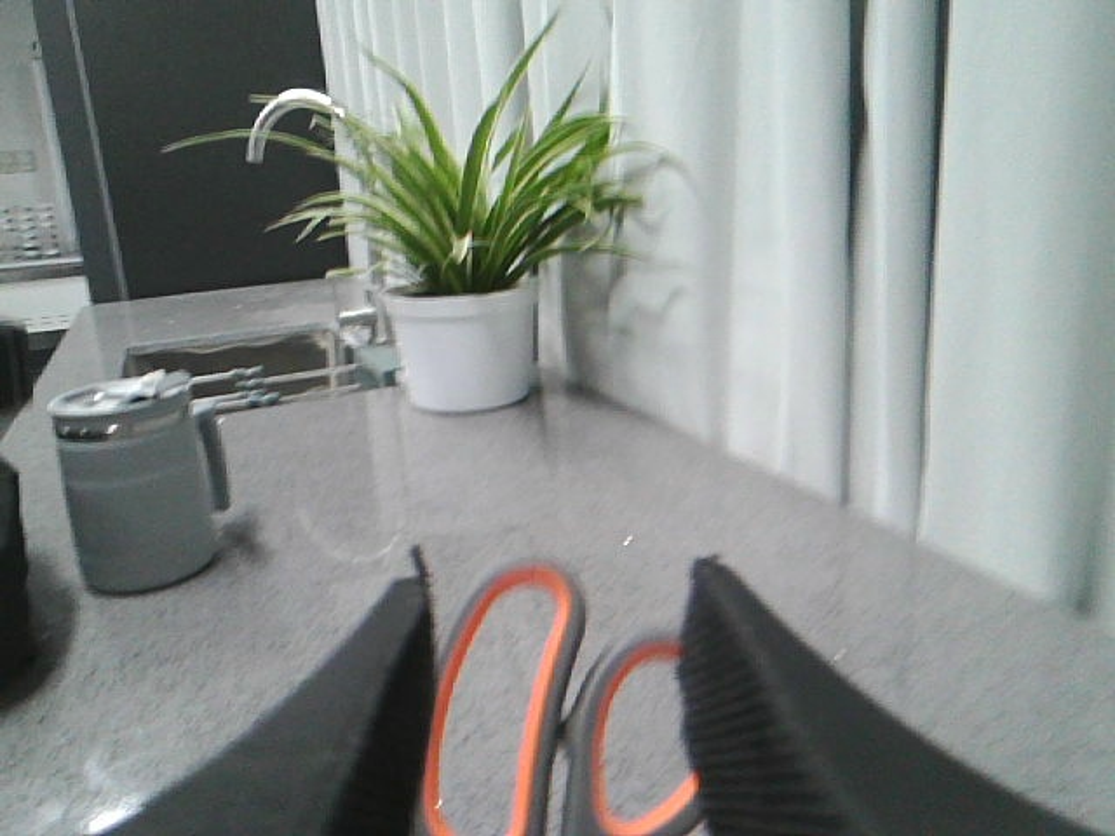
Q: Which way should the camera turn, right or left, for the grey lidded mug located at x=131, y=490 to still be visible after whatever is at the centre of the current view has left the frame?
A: left
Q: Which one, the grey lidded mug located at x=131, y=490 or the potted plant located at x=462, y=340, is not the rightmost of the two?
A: the grey lidded mug
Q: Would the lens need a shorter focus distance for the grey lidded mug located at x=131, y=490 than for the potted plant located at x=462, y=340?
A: yes
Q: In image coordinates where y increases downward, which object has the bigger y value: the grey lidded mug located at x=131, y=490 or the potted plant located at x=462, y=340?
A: the grey lidded mug
